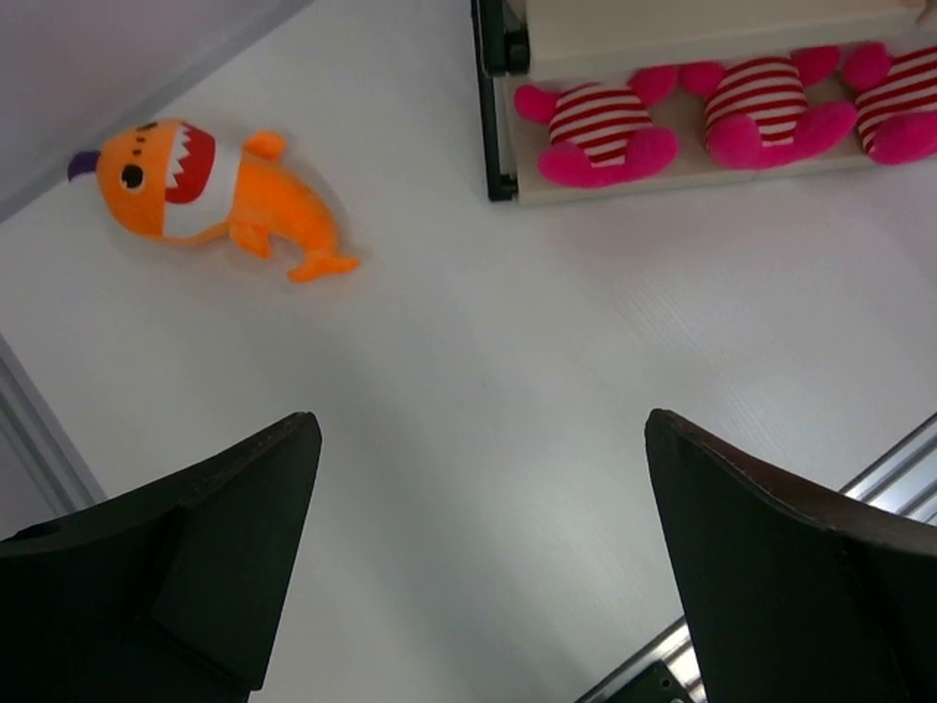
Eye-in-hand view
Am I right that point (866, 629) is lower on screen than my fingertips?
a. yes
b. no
a.
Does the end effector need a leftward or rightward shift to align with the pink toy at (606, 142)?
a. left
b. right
b.
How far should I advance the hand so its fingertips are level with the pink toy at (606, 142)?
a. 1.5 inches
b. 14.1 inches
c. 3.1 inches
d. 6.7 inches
b.
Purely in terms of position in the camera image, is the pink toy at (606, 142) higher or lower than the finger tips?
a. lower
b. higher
b.
